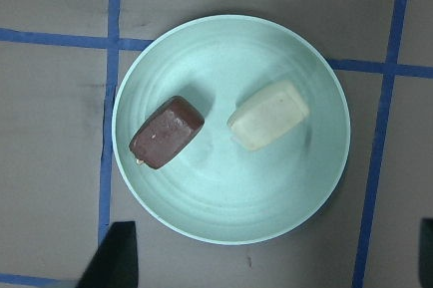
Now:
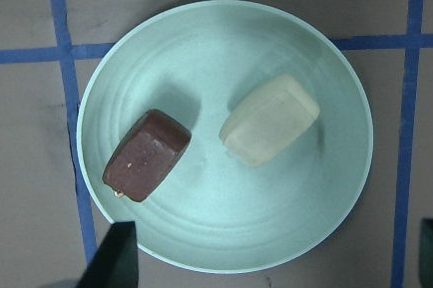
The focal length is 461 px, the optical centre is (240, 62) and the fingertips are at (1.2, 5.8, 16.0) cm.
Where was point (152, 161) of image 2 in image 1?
[172, 135]
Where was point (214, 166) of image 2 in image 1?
[217, 152]
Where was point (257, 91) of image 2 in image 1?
[262, 91]
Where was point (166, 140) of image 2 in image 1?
[186, 119]
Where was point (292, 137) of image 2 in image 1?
[286, 128]
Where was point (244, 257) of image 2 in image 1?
[233, 232]
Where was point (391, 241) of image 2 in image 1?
[357, 237]
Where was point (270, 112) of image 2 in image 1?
[270, 107]
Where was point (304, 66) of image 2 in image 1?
[301, 77]
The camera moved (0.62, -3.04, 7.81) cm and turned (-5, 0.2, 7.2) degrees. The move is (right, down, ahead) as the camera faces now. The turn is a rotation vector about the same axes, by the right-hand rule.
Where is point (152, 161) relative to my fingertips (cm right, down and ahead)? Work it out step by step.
Same point in image 1: (172, 135)
Lens distortion: small
With the camera's turn undone = (172, 135) rotated by (5, -0.2, -7.2) degrees = (178, 102)
Parallax in y = 102 - 161 = -59 px
Pixels from centre = 102 - 62 = 40 px
Depth = (focal length * move down - pixels from centre * move ahead) / parallax = (461 * (-3.04) - 40 * 7.81) / (-59) = (-1401.44 - 312.4) / (-59) = -1713.84 / (-59) = 29.0 cm
Right of the camera = (x - centre x) * depth / focal length = (152 - 240) * 29.0 / 461 = -5.5 cm
Down from the camera = (y - centre y) * depth / focal length = (161 - 62) * 29.0 / 461 = 6.2 cm
From the fingertips = (right, down, depth) - fingertips = (-5.5, 6.2, 29.0) - (1.2, 5.8, 16.0) = (-6.7, 0.4, 13.0) cm
Between the fingers? no
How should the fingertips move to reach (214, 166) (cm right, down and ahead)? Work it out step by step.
Same point in image 1: (217, 152)
Lens distortion: small
With the camera's turn undone = (217, 152) rotated by (5, -0.2, -7.2) degrees = (225, 113)
Parallax in y = 113 - 166 = -53 px
Pixels from centre = 113 - 62 = 51 px
Depth = (focal length * move down - pixels from centre * move ahead) / parallax = (461 * (-3.04) - 51 * 7.81) / (-53) = (-1401.44 - 398.31) / (-53) = -1799.75 / (-53) = 34.0 cm
Right of the camera = (x - centre x) * depth / focal length = (214 - 240) * 34.0 / 461 = -1.9 cm
Down from the camera = (y - centre y) * depth / focal length = (166 - 62) * 34.0 / 461 = 7.7 cm
From the fingertips = (right, down, depth) - fingertips = (-1.9, 7.7, 34.0) - (1.2, 5.8, 16.0) = (-3.1, 1.9, 18.0) cm
Between the fingers? no
